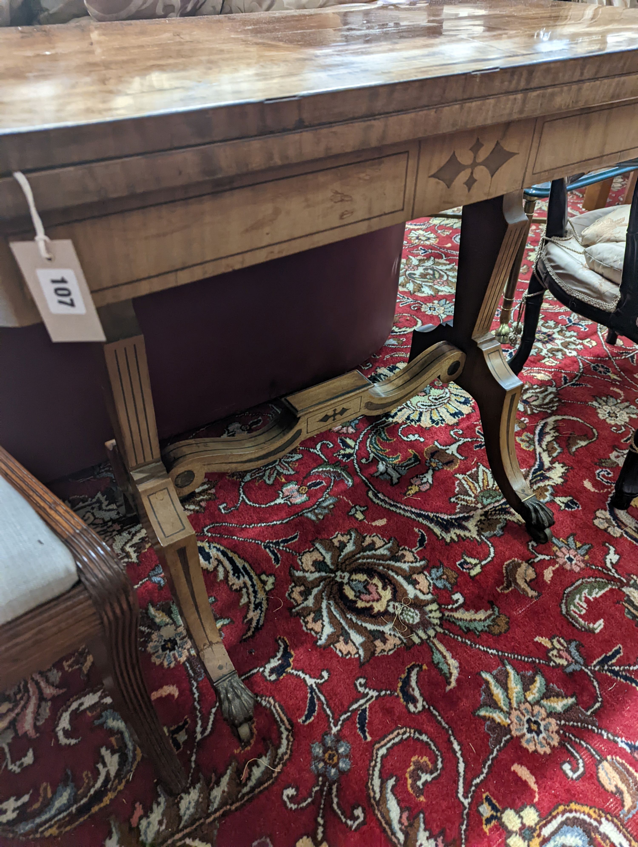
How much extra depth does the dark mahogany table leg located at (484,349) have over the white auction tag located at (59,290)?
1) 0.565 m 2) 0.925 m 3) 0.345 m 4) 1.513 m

1

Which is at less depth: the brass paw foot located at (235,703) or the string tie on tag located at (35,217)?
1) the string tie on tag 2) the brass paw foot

1

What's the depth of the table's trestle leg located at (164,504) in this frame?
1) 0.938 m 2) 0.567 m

1

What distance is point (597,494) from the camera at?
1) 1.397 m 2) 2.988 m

1

